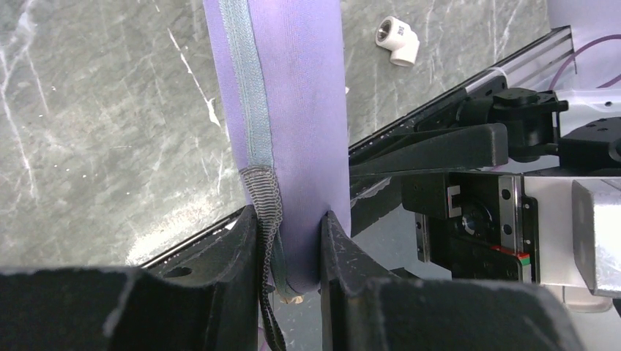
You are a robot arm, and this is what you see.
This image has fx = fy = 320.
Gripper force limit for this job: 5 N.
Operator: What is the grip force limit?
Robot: 5 N
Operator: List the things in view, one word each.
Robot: elbow, strap, gripper, robot, cable
Operator: Find the distance between the white elbow fitting at pixel (x=398, y=41) and the spot at pixel (x=293, y=110). (Unit: m)
Robot: 0.349
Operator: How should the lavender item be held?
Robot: gently, with the strap kept clear
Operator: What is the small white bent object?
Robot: a pipe elbow fitting
Operator: Is the spot at pixel (x=293, y=110) more distant from the camera than 0.16 metres? Answer yes or no.
Robot: No.
